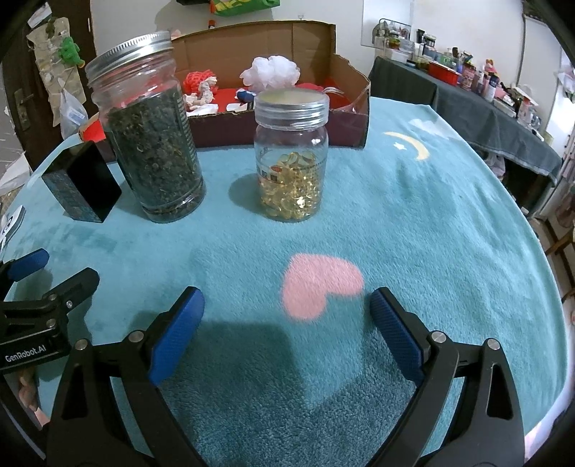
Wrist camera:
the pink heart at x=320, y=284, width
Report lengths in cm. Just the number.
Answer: 4.2
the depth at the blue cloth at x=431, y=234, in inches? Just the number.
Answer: 5.4
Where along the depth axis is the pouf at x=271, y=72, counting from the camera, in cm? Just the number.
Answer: 27.8
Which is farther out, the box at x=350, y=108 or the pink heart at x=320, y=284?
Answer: box
